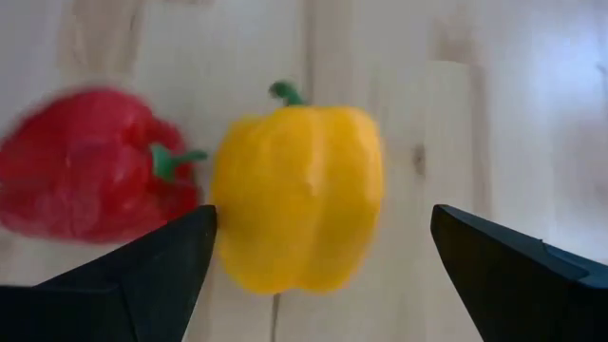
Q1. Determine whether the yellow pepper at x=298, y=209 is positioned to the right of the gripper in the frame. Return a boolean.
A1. false

